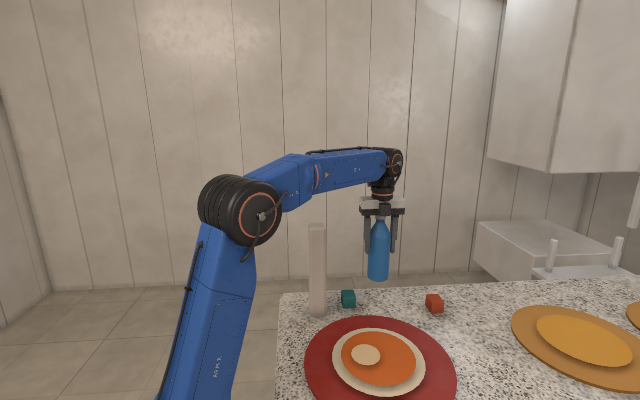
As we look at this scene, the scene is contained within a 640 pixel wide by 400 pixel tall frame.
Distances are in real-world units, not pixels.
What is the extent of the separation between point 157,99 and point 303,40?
3.440 ft

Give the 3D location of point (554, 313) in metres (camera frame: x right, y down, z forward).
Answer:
(0.700, 0.339, 0.963)

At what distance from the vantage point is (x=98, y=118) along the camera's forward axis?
215.7cm

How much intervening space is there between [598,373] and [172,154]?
236.9 cm

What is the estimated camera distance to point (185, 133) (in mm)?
2229

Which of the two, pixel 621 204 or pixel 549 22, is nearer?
pixel 549 22

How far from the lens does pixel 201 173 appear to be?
2311 millimetres

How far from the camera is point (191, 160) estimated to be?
89.80 inches

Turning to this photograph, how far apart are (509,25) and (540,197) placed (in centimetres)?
134.7

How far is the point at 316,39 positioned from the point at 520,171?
1831mm

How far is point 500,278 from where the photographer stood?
7.128ft

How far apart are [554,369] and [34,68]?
9.714ft

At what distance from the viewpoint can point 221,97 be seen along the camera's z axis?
2.185 metres

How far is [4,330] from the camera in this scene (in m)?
2.020

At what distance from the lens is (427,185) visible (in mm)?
2479

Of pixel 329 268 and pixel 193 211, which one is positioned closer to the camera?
pixel 193 211

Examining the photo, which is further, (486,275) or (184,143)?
(486,275)

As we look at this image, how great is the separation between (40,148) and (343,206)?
212.2 cm

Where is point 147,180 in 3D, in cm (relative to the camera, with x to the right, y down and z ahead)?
(-122.5, -13.8, 229.3)

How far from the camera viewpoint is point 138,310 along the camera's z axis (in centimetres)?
221.2

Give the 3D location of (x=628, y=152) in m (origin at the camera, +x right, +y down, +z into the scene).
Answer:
(1.652, -0.254, 1.729)

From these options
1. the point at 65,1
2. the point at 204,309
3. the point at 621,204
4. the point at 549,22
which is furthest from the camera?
the point at 621,204

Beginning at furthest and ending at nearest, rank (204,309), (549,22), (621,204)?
1. (621,204)
2. (549,22)
3. (204,309)
